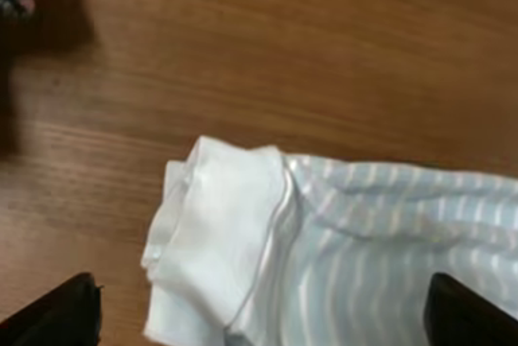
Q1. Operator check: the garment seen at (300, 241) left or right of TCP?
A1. right

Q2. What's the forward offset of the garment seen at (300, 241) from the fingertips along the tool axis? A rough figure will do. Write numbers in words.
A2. seven centimetres

